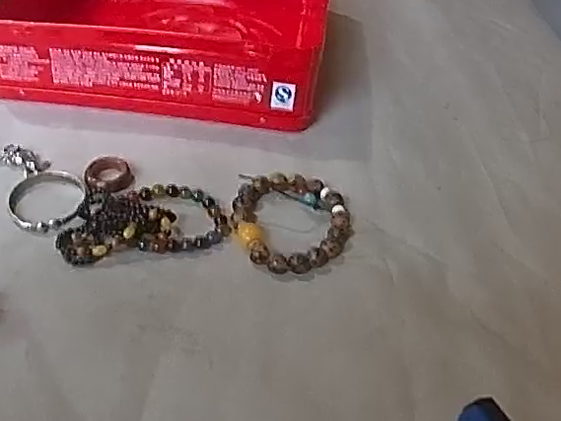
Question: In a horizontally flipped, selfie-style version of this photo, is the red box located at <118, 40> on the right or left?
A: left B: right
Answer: B: right

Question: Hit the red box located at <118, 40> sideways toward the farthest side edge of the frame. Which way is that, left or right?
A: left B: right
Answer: B: right

